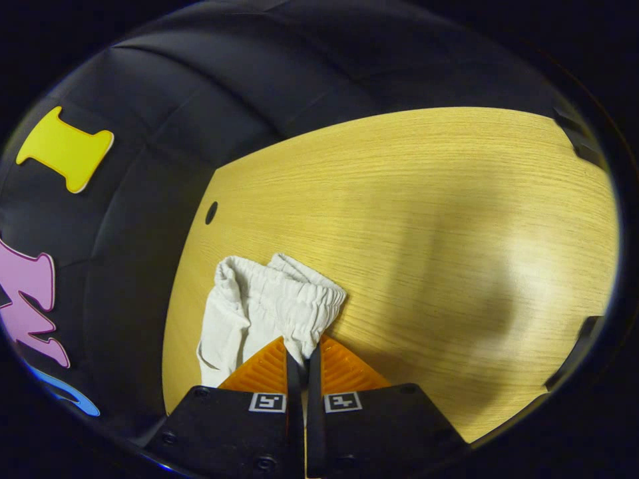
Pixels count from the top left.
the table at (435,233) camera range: 110 mm
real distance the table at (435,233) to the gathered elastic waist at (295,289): 95 mm
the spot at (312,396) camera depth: 69 mm
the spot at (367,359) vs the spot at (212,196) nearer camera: the spot at (367,359)
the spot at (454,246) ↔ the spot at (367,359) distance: 90 mm
